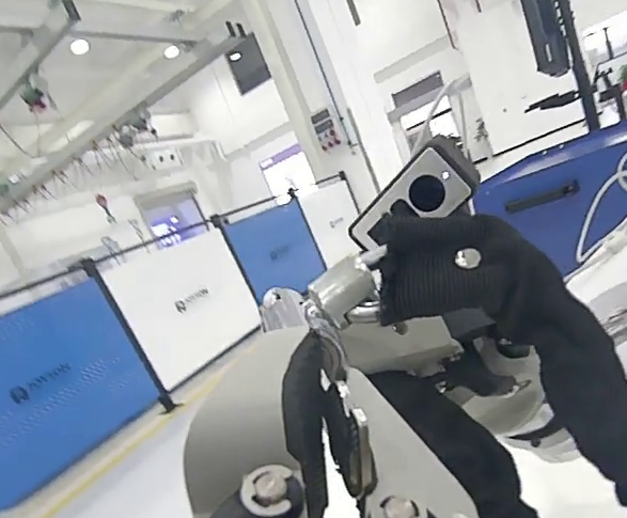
Prompt: What is the Euclidean distance between pixel [190, 294] and pixel [97, 11]?
[a] 22.8m
[b] 7.1m
[c] 12.7m
[d] 3.9m
Response: d

Prompt: Could you estimate how far pixel [16, 228] is from the camera?
[a] 12.5m
[b] 6.7m
Response: b

Prompt: In terms of distance to the camera, which is greater: pixel [124, 322] or pixel [97, 11]?
[a] pixel [97, 11]
[b] pixel [124, 322]
Response: a

Prompt: camera to pixel [476, 25] distance pls
[a] 1.9m
[b] 3.8m
[c] 7.6m
[d] 15.1m
Response: c

Prompt: Checking: how far is pixel [190, 294] from my camera right now?
[a] 11.8m
[b] 4.3m
[c] 7.1m
Response: b

Prompt: How far back from the lens is pixel [277, 67]?
[a] 6.5m
[b] 15.7m
[c] 10.1m
[d] 24.3m
Response: a

